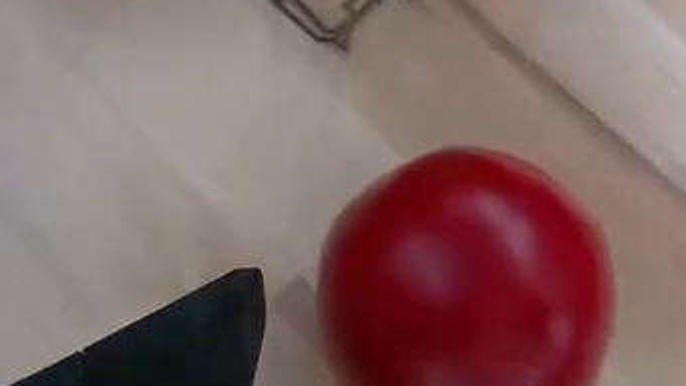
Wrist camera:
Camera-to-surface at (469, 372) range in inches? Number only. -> 5.1
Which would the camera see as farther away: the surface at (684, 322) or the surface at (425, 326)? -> surface at (684, 322)
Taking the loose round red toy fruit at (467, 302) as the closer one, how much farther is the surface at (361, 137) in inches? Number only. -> 2.7
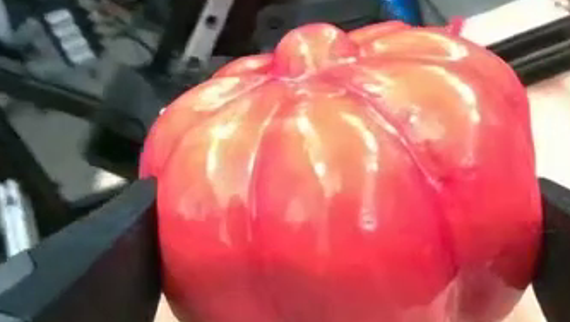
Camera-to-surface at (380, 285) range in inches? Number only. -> 3.2
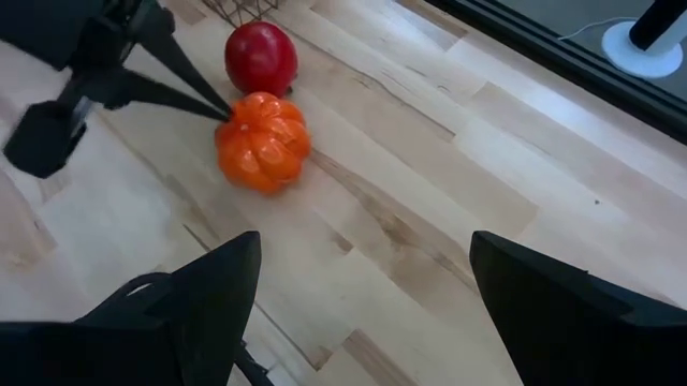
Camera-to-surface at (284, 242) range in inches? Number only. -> 11.6
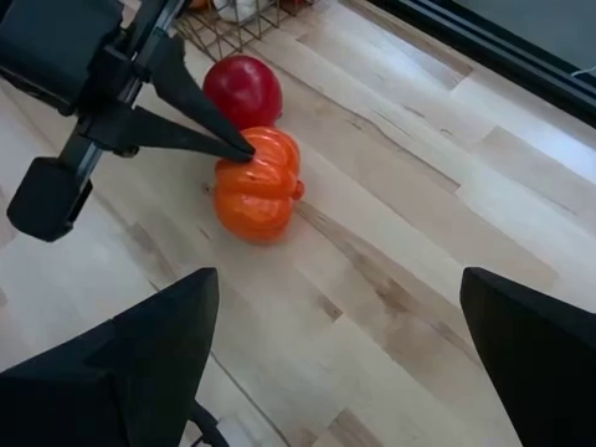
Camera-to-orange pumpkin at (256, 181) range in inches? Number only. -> 10.8
